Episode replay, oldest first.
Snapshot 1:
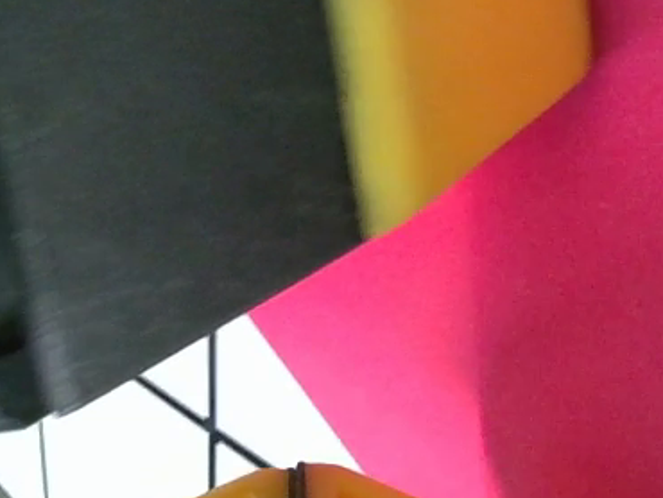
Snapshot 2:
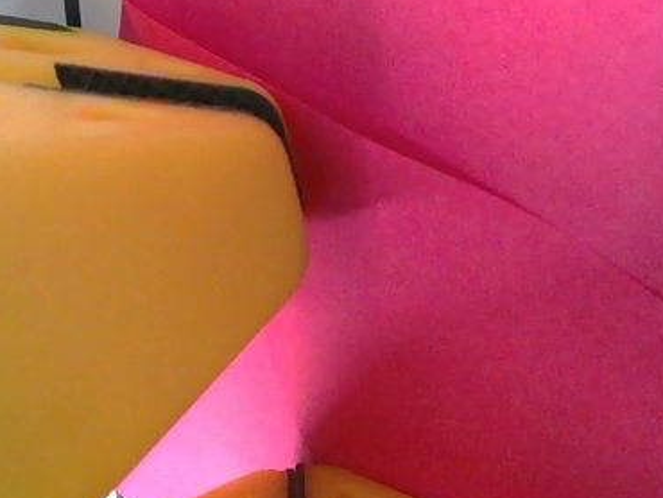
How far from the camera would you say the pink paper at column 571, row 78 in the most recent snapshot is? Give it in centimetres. Approx. 5.7 centimetres.
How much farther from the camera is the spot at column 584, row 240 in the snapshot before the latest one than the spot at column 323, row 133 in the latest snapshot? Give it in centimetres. 2.2 centimetres.
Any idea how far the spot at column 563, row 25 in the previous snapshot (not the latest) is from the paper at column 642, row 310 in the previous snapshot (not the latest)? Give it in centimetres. Approx. 3.7 centimetres.
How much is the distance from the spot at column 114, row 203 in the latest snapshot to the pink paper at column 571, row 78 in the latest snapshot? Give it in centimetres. Approx. 3.7 centimetres.
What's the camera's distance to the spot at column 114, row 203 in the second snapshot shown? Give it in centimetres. Approx. 4.7 centimetres.
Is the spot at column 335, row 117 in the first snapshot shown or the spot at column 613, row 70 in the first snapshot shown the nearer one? The spot at column 335, row 117 in the first snapshot shown.
